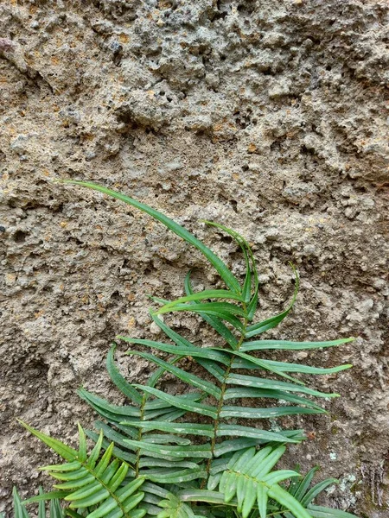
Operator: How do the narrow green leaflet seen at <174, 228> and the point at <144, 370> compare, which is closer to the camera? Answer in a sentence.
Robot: In this photo, of the narrow green leaflet seen at <174, 228> and the point at <144, 370>, the one closer to the camera is the narrow green leaflet seen at <174, 228>.
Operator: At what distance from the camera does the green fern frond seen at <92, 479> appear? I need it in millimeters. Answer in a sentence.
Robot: Looking through the camera, the green fern frond seen at <92, 479> is about 237 millimetres away.
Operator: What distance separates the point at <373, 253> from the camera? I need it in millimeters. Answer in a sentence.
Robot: The point at <373, 253> is at a depth of 269 millimetres.
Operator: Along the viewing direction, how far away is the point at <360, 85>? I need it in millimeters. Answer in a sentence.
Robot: The point at <360, 85> appears at a camera distance of 267 millimetres.
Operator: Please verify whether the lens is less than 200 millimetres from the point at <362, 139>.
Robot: No.
